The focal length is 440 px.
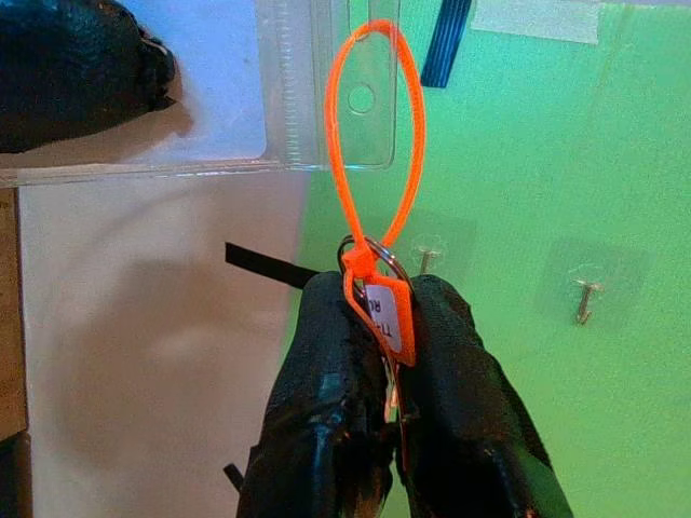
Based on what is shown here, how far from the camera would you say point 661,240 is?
227 millimetres

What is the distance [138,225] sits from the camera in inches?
13.87

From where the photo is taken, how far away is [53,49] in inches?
2.72

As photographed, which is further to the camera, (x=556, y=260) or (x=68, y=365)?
(x=68, y=365)

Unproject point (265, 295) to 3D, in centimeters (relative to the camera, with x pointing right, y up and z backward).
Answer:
(-5.9, -3.0, -32.0)

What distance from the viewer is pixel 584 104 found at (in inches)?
9.00

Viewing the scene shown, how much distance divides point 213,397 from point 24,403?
248 mm

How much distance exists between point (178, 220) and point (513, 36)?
10.23 inches

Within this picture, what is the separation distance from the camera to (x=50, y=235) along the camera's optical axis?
15.40 inches

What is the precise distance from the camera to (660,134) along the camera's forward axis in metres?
0.220

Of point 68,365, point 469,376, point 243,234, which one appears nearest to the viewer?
point 469,376

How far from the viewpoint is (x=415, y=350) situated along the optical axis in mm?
71

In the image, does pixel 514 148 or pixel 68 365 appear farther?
pixel 68 365

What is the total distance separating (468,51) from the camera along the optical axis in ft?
0.798

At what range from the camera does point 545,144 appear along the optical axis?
0.238 meters

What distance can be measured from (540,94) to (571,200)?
60 mm

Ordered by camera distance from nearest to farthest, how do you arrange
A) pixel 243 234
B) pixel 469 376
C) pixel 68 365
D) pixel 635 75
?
pixel 469 376
pixel 635 75
pixel 243 234
pixel 68 365

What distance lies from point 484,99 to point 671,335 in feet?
0.535

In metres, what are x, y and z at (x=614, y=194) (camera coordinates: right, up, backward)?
(0.143, 0.032, -0.231)

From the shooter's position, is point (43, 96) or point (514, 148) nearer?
point (43, 96)

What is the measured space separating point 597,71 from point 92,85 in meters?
0.238

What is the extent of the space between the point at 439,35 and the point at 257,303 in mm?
215

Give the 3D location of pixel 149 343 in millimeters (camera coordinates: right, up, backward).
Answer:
(-168, -77, -372)
